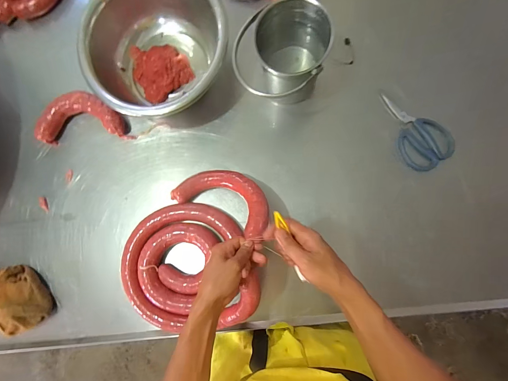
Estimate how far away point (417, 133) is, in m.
0.556
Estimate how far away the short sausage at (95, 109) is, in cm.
63.0
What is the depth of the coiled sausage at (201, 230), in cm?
54.2
